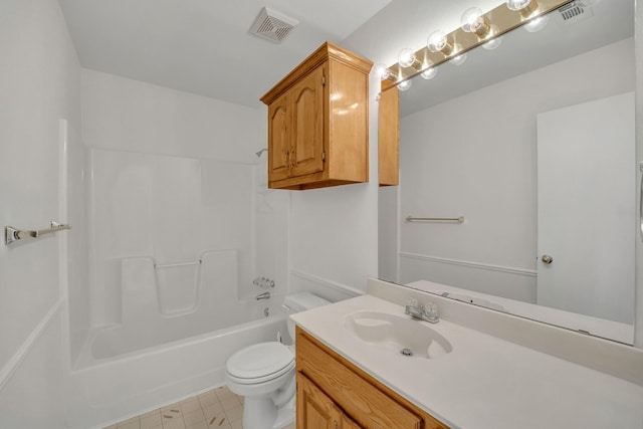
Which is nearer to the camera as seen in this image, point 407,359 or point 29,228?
point 407,359

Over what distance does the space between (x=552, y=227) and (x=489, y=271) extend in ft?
0.91

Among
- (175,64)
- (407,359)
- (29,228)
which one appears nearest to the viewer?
(407,359)

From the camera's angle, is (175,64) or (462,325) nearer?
(462,325)

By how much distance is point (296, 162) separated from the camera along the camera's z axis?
1603 mm

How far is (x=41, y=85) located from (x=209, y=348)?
1.78 m

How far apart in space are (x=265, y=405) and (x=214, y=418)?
1.38ft

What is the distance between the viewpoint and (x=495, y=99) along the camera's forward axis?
106cm

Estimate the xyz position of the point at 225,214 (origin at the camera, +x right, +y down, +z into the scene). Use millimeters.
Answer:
(-1057, 0, 2824)

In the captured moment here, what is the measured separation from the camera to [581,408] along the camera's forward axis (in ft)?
1.99

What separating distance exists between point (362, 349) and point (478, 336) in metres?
0.48

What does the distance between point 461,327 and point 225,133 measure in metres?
2.76

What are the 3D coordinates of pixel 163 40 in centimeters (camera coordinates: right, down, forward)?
(-110, -121, 178)

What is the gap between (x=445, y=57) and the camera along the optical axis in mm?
1228

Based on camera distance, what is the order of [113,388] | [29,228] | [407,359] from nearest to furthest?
[407,359] < [29,228] < [113,388]

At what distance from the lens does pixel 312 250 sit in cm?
206

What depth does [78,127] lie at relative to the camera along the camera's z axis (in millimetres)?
2006

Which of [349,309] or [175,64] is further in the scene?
[175,64]

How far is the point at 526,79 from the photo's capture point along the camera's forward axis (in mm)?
966

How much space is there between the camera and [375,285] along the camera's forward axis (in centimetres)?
148

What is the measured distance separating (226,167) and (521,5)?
259 cm

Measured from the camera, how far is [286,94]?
1.68 m

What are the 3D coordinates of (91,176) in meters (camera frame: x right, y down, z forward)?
(-1.95, -0.32, 2.17)
